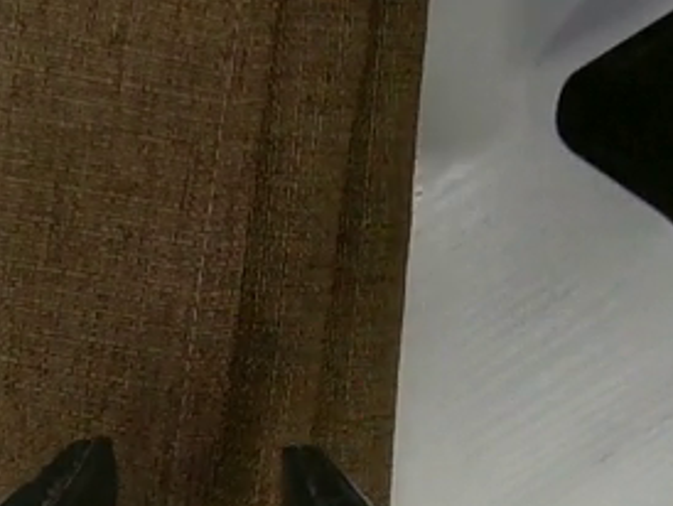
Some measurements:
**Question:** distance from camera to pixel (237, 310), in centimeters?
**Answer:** 16.9 centimeters

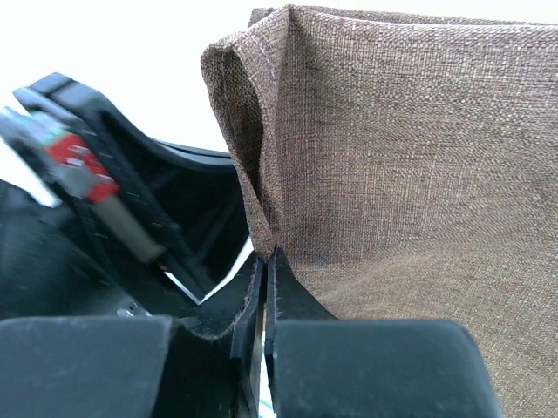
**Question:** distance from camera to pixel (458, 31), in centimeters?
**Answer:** 14.6 centimeters

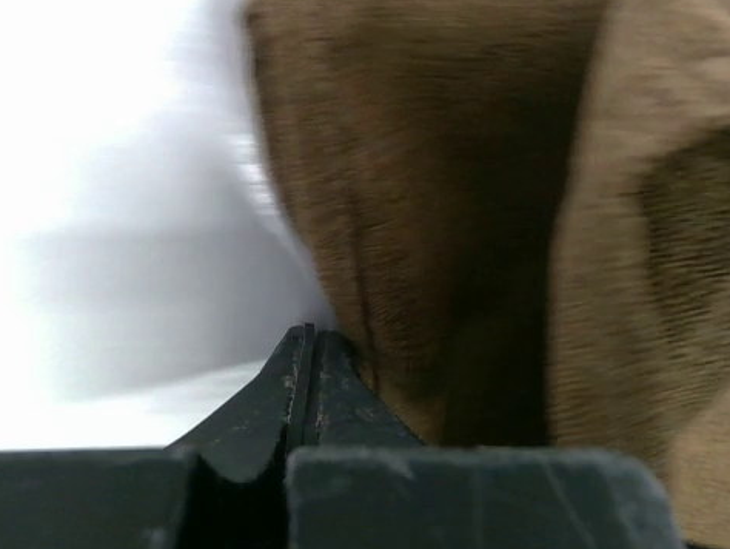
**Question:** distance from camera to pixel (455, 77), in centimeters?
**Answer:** 12.1 centimeters

